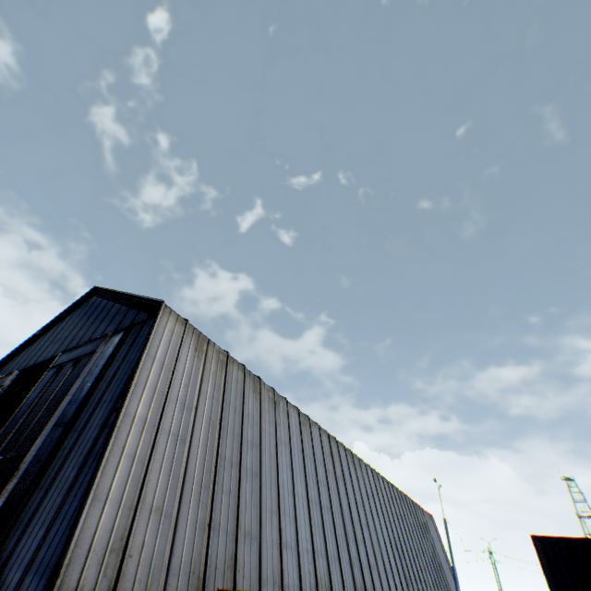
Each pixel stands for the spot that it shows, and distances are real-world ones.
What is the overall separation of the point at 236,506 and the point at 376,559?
1446 centimetres

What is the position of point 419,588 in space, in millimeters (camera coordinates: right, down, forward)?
(9950, 23487, 23672)

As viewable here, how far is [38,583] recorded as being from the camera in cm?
684

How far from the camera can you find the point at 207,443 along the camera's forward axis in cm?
1145

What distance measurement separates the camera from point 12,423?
1364cm

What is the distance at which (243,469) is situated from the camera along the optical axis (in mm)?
12531

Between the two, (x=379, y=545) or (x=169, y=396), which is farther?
(x=379, y=545)

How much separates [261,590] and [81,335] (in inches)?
609

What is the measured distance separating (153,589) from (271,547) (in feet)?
18.6

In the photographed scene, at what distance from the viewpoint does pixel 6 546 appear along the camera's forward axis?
328 inches

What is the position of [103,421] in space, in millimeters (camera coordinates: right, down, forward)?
(-6403, 4212, 9875)

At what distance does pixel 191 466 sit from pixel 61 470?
392 centimetres

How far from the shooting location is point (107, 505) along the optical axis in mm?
7598

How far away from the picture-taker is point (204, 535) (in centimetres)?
958

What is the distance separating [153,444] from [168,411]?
1.30 metres

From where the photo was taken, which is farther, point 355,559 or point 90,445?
point 355,559

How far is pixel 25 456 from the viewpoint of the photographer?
427 inches

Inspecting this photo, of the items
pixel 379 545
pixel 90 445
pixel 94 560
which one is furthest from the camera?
pixel 379 545

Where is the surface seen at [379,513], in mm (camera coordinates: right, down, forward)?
(6845, 17691, 23938)

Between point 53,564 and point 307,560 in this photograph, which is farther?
point 307,560

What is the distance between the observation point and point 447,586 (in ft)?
101

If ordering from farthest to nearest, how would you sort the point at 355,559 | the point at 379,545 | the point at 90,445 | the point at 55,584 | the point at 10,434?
the point at 379,545
the point at 355,559
the point at 10,434
the point at 90,445
the point at 55,584

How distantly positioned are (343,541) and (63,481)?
15331 millimetres
